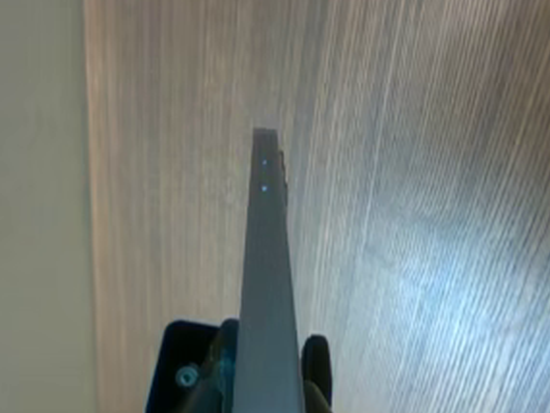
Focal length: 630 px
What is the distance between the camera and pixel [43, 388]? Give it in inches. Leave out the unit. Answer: 25.3
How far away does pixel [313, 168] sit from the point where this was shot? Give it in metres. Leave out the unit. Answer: 0.371
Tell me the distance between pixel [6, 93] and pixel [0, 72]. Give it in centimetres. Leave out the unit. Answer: 1.8
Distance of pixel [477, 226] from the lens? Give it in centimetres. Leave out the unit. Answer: 30.9
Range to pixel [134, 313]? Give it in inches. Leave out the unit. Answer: 23.1
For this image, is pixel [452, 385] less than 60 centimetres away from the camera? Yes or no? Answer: yes
